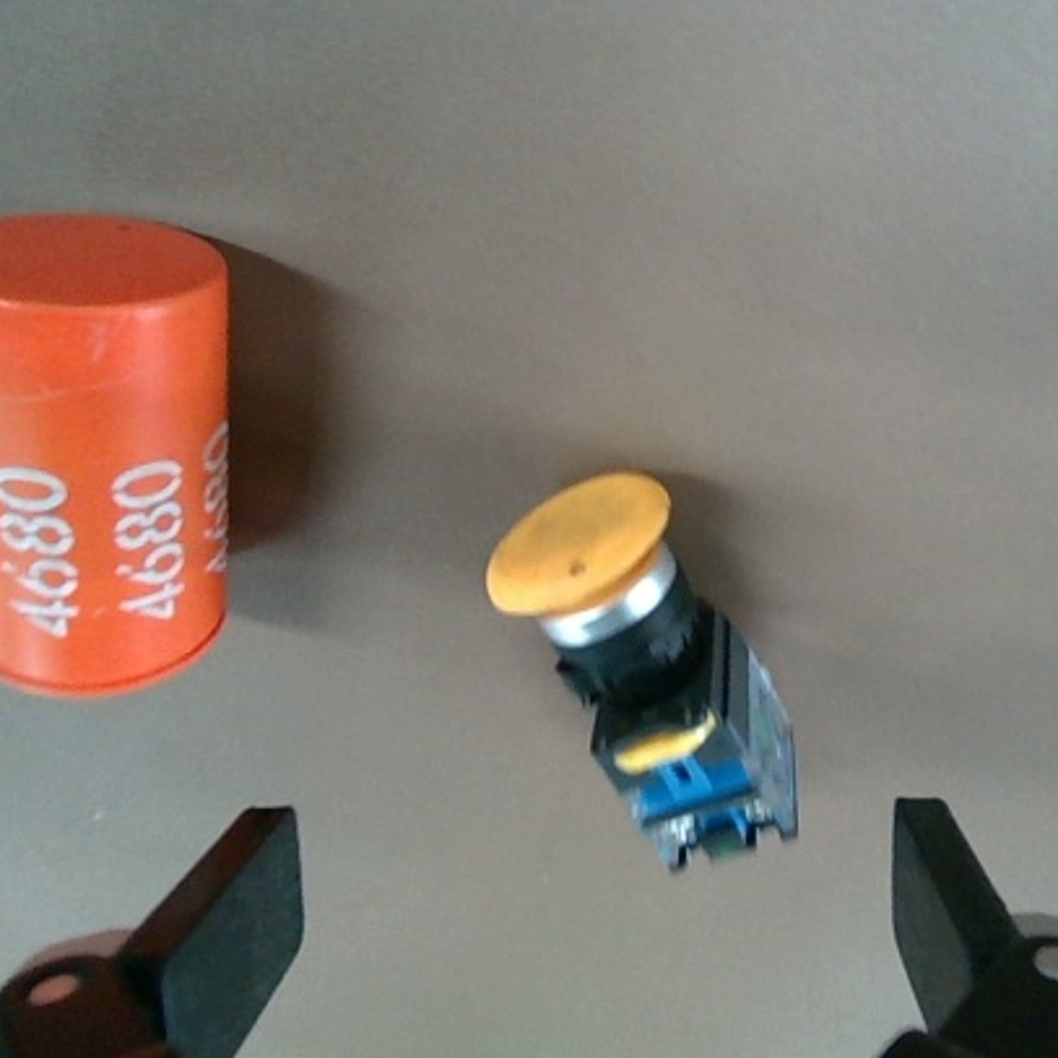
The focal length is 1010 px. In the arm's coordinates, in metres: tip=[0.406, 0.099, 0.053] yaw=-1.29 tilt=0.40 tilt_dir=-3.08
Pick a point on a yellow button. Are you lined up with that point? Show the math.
Yellow button: at (586, 544)
Going straight down, the gripper lands at: (628, 682)
Offset right in the image: about -0.007 m
Offset up in the image: about 0.028 m
Image right, in the arm's axes = (cos(yaw), sin(yaw)) = (cos(-1.29), sin(-1.29)) = (0.277, -0.961)
Image up, in the arm's axes = (-sin(yaw), cos(yaw)) = (0.961, 0.277)
Move = offset right * image right + offset up * image up = -0.007 * (0.277, -0.961) + 0.028 * (0.961, 0.277) = (0.025, 0.014) m
Target = tip + move = (0.406, 0.099) + (0.025, 0.014) = (0.431, 0.113) m
Length of the move = sqrt(0.025^2 + 0.014^2) = 0.029 m
Lined up (within 0.02 m)? 0.029 >= 0.02, so no
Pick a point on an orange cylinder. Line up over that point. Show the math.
Orange cylinder: at (76, 328)
Going straight down, the gripper lands at: (628, 682)
Offset right in the image: about -0.084 m
Offset up in the image: about 0.075 m
Image right, in the arm's axes = (cos(yaw), sin(yaw)) = (cos(-1.29), sin(-1.29)) = (0.277, -0.961)
Image up, in the arm's axes = (-sin(yaw), cos(yaw)) = (0.961, 0.277)
Move = offset right * image right + offset up * image up = -0.084 * (0.277, -0.961) + 0.075 * (0.961, 0.277) = (0.049, 0.101) m
Target = tip + move = (0.406, 0.099) + (0.049, 0.101) = (0.455, 0.200) m
Length of the move = sqrt(0.049^2 + 0.101^2) = 0.112 m
Lined up before the move (within 0.02 m)? 0.112 >= 0.02, so no
